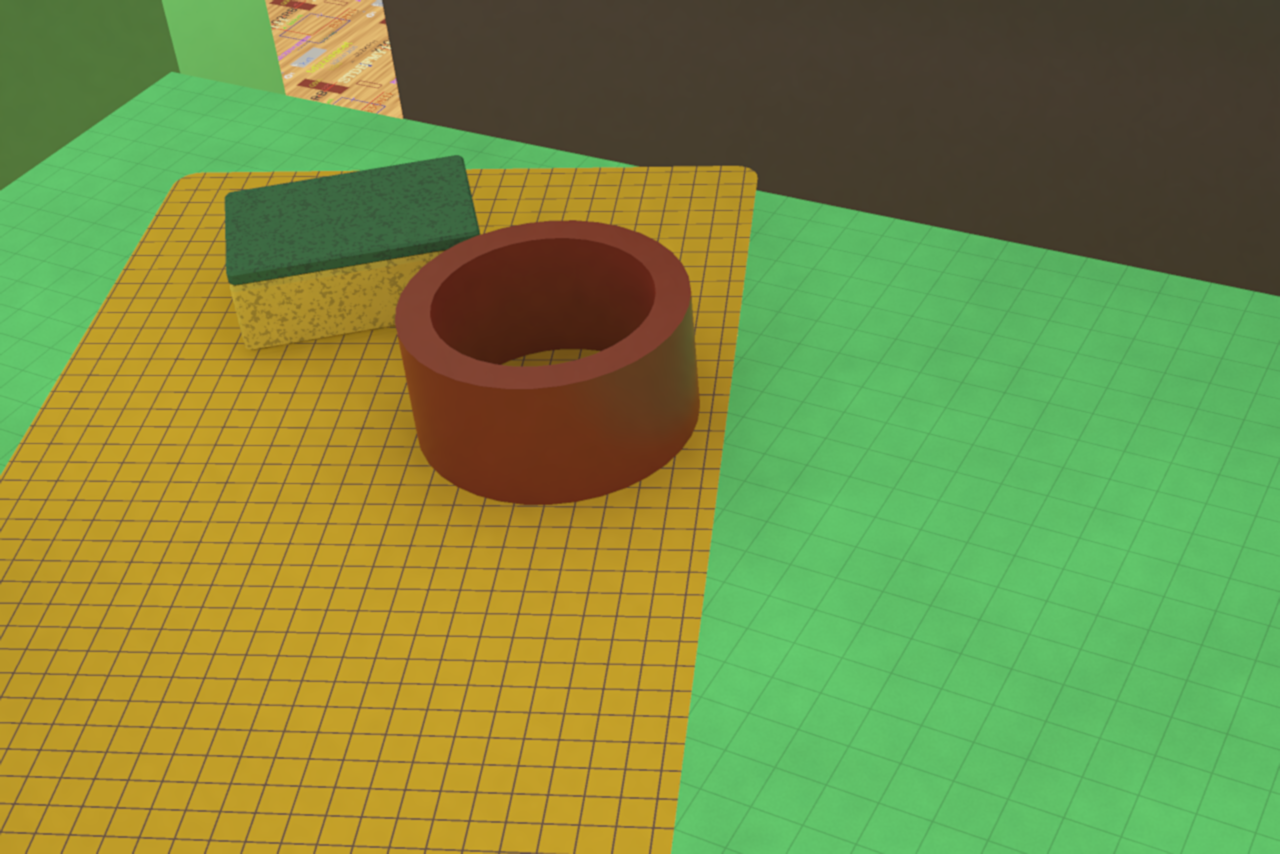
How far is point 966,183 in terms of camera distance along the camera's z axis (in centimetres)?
93.3

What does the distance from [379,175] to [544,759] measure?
0.284m

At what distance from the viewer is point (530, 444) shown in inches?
23.77

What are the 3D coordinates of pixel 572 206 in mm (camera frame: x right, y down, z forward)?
(-28, -90, 767)

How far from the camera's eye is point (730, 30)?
0.947 meters

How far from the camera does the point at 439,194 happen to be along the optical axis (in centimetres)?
71.2

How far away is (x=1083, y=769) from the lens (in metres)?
0.513

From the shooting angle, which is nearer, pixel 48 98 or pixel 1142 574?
pixel 1142 574

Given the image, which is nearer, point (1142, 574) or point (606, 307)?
point (1142, 574)

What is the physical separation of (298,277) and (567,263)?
4.02 inches

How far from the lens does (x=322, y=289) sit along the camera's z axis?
27.20 inches

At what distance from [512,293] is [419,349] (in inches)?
2.65

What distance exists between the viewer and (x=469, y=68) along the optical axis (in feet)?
3.435

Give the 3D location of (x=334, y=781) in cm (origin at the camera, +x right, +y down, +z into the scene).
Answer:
(-8.6, 10.0, 53.1)

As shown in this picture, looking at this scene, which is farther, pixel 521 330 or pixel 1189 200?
pixel 1189 200

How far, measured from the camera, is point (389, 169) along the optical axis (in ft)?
2.396

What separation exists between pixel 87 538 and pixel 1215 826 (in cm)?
36.6
